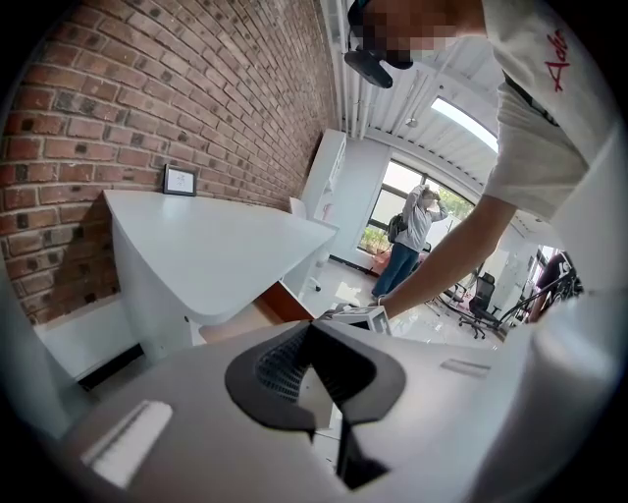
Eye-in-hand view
Q1. What's the depth of the drawer at <280, 305> in this frame?
A1. The photo places the drawer at <280, 305> at a depth of 47.4 centimeters.

Q2. How far does the white desk at <215, 245> lie from the point of view of this shot?
A2. In camera coordinates, the white desk at <215, 245> has a depth of 21.6 centimeters.

Q3. How do the point at <427, 323> and the point at <287, 267> compare, which is closer to the camera?
A3. Checking the point at <427, 323> against the point at <287, 267>, the one with less depth is the point at <287, 267>.

Q4. What's the distance to the point at <268, 250> from the camera position?
A4. Along the camera's viewing axis, the point at <268, 250> is 29.0 centimeters out.

